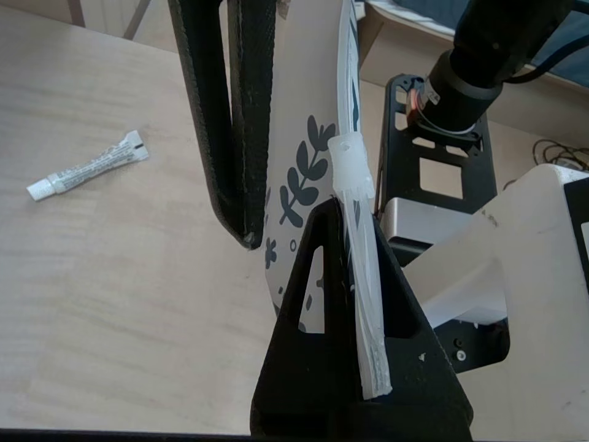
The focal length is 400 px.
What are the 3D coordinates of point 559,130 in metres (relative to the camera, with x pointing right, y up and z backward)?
(1.090, 0.372, -1.595)

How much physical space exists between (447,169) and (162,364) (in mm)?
440

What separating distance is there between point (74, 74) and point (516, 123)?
172.1 centimetres

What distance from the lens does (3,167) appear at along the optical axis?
25.3cm

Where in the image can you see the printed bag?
(305, 159)

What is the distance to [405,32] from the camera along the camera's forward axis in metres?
1.28

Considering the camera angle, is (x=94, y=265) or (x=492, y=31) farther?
(x=492, y=31)

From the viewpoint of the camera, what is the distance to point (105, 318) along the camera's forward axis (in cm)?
22.8

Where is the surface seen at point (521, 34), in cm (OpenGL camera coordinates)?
(21.5, 17.6, -36.9)

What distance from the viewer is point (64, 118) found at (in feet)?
0.92

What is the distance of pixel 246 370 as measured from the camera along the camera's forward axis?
23.5cm

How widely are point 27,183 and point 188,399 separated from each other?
0.17 meters

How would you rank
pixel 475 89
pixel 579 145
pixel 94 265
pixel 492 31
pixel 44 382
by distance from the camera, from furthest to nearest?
pixel 579 145, pixel 475 89, pixel 492 31, pixel 94 265, pixel 44 382

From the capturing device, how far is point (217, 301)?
24.8 centimetres

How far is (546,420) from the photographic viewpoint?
174 mm

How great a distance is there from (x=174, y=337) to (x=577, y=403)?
20.2 centimetres

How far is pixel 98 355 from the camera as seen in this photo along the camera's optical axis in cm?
21.8

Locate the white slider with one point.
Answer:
(349,169)

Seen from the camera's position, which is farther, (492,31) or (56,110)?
(492,31)
